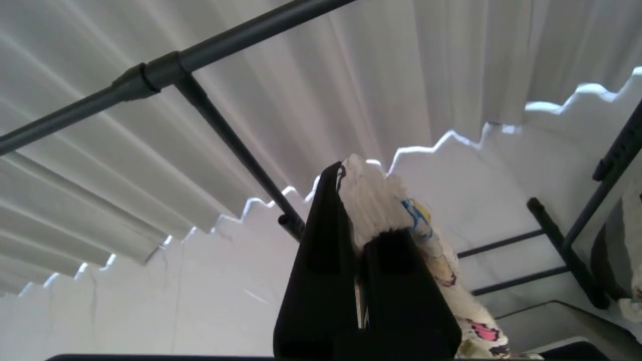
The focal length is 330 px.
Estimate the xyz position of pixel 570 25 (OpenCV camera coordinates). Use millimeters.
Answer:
(834, -524, 1069)

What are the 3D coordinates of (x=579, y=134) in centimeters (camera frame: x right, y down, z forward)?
(106.0, -19.6, 131.2)

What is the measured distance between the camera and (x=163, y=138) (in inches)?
47.28

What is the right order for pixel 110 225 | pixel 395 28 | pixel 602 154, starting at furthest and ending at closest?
pixel 110 225 → pixel 602 154 → pixel 395 28

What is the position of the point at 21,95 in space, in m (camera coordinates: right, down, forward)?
(-0.874, -0.256, 0.941)

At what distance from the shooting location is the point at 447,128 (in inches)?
57.43

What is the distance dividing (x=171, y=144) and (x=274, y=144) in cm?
39.5

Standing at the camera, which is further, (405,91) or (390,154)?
(390,154)

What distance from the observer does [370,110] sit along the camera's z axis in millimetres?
1274

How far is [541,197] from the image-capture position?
123.4 cm

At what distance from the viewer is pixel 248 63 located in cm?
103.1

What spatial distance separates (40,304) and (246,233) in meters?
1.273

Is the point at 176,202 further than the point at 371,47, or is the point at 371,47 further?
the point at 176,202

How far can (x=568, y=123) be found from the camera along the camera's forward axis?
1354 mm

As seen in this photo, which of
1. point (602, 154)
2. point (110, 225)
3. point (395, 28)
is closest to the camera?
point (395, 28)

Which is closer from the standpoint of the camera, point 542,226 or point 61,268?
point 542,226

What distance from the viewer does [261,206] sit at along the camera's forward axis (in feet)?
5.358

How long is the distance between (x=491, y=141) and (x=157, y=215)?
1.558 metres

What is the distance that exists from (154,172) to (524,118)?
5.257 ft

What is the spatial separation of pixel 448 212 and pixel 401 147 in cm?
37.0

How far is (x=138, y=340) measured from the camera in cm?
148.8

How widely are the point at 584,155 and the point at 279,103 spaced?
1.201 meters

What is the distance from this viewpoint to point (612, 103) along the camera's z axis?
1340mm
